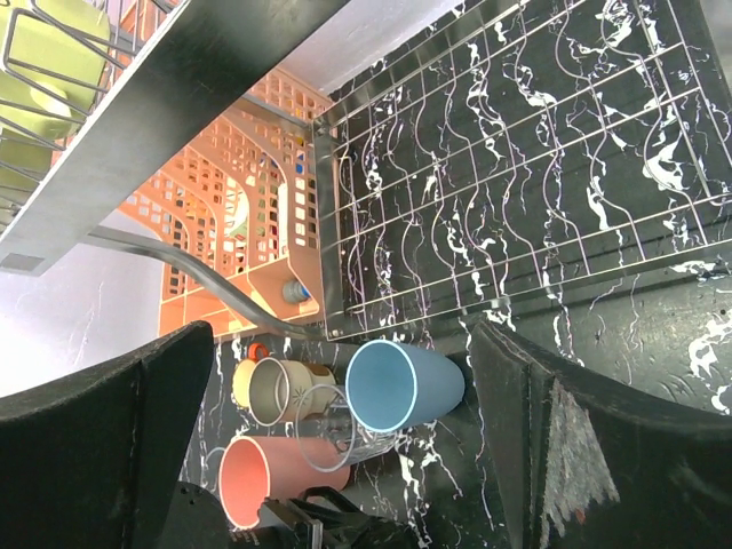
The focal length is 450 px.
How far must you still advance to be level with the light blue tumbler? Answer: 12.1 centimeters or so.
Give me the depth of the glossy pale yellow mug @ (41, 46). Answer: Roughly 24.9 centimeters.
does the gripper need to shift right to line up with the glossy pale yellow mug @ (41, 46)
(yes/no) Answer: no
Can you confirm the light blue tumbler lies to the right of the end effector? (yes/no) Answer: yes
